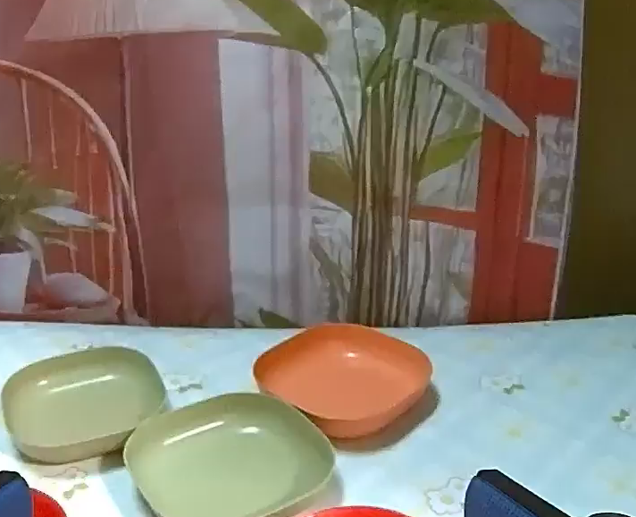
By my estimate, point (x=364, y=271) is 31.1 inches from the camera.
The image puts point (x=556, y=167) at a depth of 28.5 inches.
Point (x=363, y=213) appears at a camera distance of 30.1 inches.
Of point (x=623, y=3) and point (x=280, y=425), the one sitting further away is point (x=623, y=3).
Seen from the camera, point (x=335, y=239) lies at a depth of 30.7 inches.
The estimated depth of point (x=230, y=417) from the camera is 22.1 inches.
